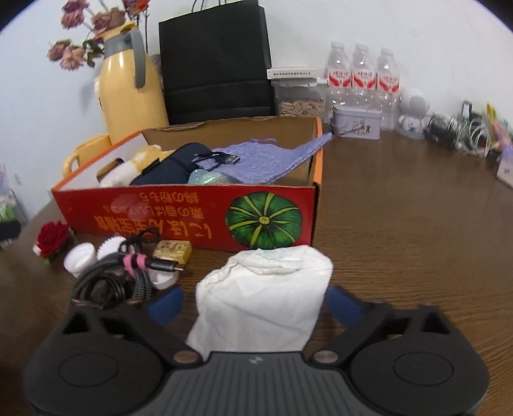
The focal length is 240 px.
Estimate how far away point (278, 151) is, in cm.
25.4
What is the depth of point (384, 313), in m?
0.077
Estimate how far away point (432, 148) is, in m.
0.428
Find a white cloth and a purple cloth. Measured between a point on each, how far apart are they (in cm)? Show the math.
White cloth: at (260, 304), depth ≈ 12.9 cm
Purple cloth: at (264, 162), depth ≈ 22.5 cm
Offset in the image plane ≈ 10.7 cm
Depth offset = 22.5 − 12.9 = 9.6 cm
Straight-line distance = √(offset in the image plane² + depth offset²) = √(10.7² + 9.6²) = 14.4 cm
